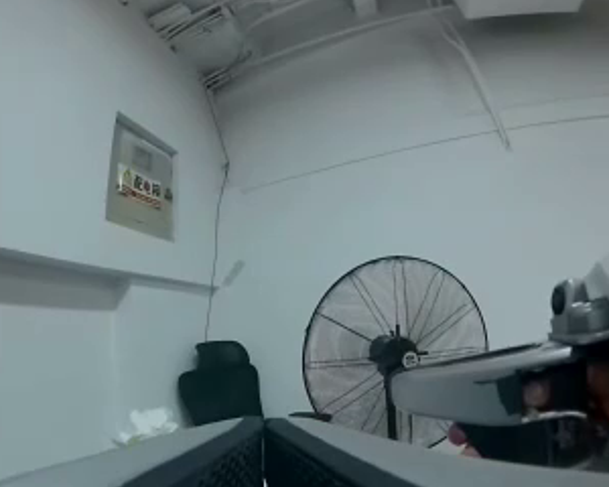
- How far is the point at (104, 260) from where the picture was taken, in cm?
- 103.2 centimeters.
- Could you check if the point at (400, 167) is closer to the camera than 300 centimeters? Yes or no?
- Yes.
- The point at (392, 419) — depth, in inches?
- 44.6 inches.
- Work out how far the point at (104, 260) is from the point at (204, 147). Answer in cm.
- 114.2 centimeters.
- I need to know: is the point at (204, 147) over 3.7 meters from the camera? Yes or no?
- No.
